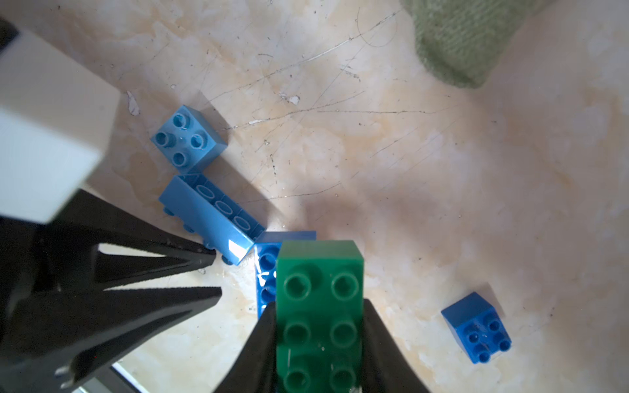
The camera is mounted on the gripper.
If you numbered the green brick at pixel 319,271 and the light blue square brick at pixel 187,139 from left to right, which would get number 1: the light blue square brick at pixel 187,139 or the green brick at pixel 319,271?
the light blue square brick
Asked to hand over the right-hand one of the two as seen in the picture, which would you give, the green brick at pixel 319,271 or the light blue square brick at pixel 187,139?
the green brick
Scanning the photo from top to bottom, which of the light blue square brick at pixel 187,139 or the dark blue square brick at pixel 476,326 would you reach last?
the dark blue square brick
